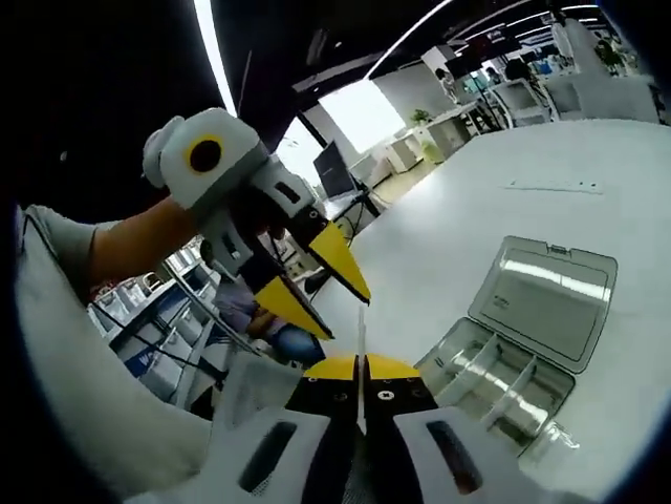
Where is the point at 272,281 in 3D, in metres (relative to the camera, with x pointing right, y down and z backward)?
(-0.048, 0.016, -0.123)

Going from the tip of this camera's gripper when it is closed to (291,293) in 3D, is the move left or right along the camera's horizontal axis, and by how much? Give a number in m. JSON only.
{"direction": "left", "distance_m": 0.047}

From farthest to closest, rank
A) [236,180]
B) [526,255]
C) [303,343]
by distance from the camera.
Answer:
[303,343], [526,255], [236,180]

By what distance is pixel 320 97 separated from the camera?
359.2 cm

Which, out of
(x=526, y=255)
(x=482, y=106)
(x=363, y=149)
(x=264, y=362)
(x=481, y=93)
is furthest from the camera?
(x=363, y=149)

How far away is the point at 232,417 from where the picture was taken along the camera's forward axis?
18.5cm

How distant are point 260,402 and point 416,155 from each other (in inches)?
186.83

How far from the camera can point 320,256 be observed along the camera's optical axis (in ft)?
0.416

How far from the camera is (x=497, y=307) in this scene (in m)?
0.216

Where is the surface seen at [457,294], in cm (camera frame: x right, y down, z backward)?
(16.9, 6.3, -32.7)

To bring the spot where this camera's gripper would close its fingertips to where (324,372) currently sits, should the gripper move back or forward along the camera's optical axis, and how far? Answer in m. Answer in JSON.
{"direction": "back", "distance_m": 0.043}

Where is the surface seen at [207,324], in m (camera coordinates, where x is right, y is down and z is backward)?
(-1.393, 0.663, -1.696)

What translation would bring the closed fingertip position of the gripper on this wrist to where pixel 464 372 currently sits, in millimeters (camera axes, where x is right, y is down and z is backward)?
(98, 60, -48)

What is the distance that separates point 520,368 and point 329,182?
1037 millimetres

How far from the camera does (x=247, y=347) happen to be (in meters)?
1.940

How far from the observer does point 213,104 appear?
2017 millimetres

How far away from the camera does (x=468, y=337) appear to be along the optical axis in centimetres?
23.6

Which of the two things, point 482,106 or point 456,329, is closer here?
point 456,329

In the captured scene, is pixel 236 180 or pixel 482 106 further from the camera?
pixel 482 106

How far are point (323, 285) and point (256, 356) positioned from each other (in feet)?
1.304

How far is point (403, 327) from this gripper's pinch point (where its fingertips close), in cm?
24.1

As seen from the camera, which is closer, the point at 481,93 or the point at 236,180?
the point at 236,180

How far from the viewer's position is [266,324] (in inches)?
43.64

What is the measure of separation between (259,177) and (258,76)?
2.761 feet

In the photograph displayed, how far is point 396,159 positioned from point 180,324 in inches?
177.25

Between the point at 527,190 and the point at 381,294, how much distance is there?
42.9 cm

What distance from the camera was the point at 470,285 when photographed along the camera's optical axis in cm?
32.3
